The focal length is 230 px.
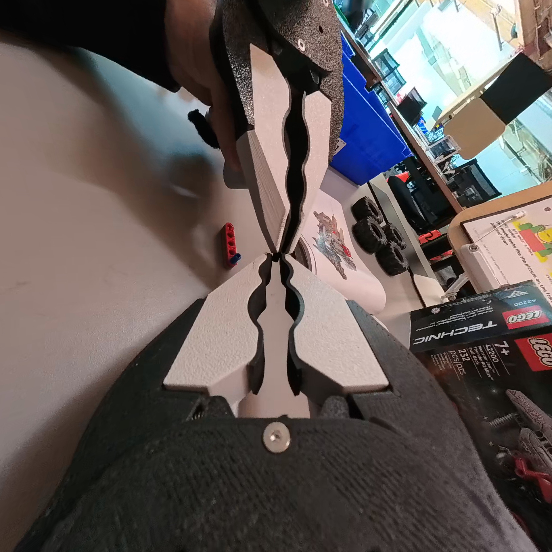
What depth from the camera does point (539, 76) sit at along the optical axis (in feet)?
3.960

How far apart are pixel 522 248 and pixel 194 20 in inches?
18.17

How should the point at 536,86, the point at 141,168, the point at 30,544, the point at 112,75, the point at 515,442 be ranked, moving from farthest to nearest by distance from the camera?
1. the point at 536,86
2. the point at 515,442
3. the point at 112,75
4. the point at 141,168
5. the point at 30,544

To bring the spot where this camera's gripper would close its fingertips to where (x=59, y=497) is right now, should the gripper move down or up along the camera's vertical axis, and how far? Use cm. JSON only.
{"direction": "down", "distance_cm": 5.7}

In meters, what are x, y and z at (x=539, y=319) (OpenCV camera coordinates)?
(0.255, 0.042, 0.224)

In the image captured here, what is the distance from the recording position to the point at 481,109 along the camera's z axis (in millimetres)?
1423

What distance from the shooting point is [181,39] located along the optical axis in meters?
0.147

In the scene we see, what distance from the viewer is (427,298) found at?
1.450ft

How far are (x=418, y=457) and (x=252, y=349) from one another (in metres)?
0.047

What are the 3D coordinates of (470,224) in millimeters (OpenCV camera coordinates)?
(308, -82, 367)

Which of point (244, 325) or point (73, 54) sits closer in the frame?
point (244, 325)

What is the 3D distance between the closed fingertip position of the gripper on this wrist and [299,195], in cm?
3.9

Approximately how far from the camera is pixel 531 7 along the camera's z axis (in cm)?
413.4

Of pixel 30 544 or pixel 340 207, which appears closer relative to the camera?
pixel 30 544

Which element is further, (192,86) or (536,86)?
(536,86)

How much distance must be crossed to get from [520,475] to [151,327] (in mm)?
345

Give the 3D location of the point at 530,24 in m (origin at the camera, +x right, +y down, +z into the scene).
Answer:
(4.668, -4.621, 4.251)

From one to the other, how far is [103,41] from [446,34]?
23.284 ft

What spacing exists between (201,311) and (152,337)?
0.057 m

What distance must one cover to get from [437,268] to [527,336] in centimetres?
184.6

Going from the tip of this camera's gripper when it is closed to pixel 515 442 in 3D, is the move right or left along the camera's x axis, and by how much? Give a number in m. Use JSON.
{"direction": "right", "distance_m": 0.227}

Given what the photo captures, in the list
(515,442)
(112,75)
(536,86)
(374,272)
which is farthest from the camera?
(536,86)

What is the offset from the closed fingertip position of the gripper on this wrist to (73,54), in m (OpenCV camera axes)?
(-0.151, -0.151, 0.020)

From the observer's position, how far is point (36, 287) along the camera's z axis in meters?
0.104

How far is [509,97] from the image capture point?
4.341 feet

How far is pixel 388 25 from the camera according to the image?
3423 millimetres

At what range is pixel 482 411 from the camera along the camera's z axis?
239 mm
